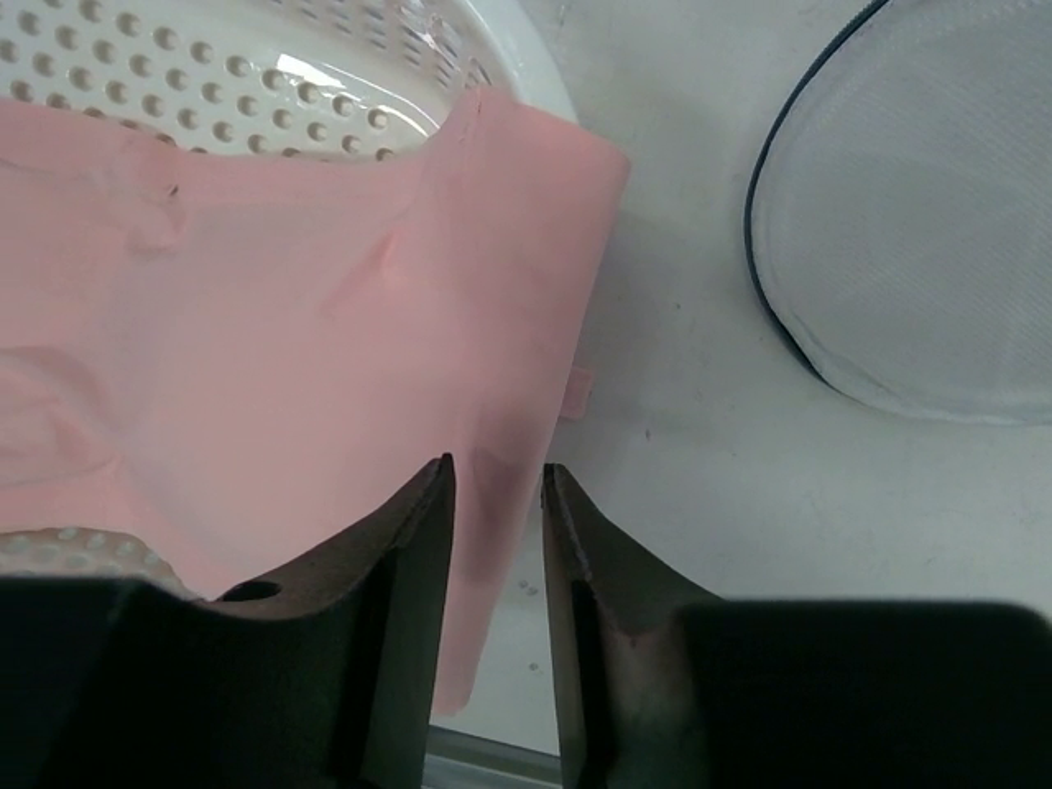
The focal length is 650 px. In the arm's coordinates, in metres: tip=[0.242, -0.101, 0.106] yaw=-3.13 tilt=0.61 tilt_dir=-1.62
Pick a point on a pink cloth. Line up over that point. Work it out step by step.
Pink cloth: pixel (296, 313)
Spot straight below the gripper: (498, 460)
Error right in the picture ≈ -0.069 m
Error up in the picture ≈ 0.026 m
Picture right, in the arm's axes = (cos(yaw), sin(yaw)) = (cos(-3.13), sin(-3.13)) = (-1.000, -0.012)
Picture up, in the arm's axes = (-sin(yaw), cos(yaw)) = (0.012, -1.000)
Move = error right * picture right + error up * picture up = -0.069 * (-1.000, -0.012) + 0.026 * (0.012, -1.000) = (0.069, -0.025) m
Goal = tip + move = (0.242, -0.101) + (0.069, -0.025) = (0.311, -0.126) m
Distance to move = sqrt(0.069^2 + (-0.025)^2) = 0.073 m
Lined up before the move (within 0.02 m)? 0.073 >= 0.02, so no
